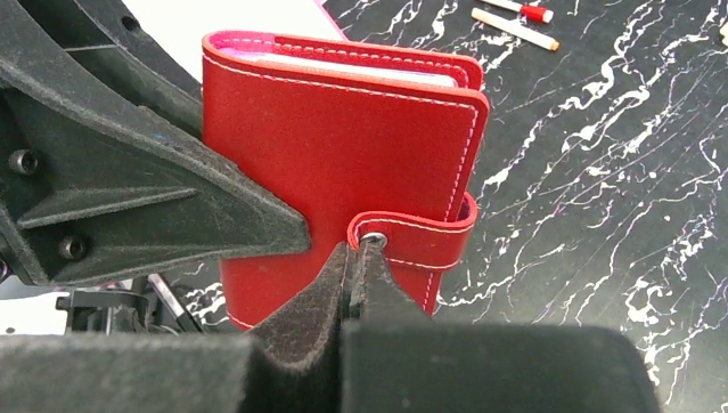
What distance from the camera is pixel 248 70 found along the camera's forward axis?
122 mm

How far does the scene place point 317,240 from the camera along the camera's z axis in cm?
15.1

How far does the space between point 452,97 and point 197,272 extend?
1.722 ft

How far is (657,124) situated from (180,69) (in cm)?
51.8

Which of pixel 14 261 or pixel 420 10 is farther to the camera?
pixel 420 10

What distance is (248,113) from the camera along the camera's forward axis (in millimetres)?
130

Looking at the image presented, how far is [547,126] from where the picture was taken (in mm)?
545

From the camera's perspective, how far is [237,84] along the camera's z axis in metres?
0.125

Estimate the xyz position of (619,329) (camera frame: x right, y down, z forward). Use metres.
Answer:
(0.233, 0.112, 0.442)

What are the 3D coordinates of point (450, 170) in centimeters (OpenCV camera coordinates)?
(2.3, -0.9, 13.0)

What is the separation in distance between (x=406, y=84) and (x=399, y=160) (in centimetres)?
2.1

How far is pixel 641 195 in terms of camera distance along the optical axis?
48.6 cm

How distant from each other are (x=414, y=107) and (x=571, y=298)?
1.332ft

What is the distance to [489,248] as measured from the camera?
0.505m

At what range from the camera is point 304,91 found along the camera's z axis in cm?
12.3

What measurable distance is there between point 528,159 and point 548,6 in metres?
0.226

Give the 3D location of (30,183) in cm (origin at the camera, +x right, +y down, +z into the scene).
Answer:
(-9.3, -0.7, 14.0)

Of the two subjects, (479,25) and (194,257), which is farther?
(479,25)

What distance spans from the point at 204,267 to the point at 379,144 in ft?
1.648

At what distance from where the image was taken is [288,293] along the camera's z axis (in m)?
0.168

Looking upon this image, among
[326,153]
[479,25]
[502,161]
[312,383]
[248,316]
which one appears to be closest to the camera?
[312,383]

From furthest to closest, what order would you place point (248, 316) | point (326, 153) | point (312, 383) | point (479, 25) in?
point (479, 25)
point (248, 316)
point (326, 153)
point (312, 383)
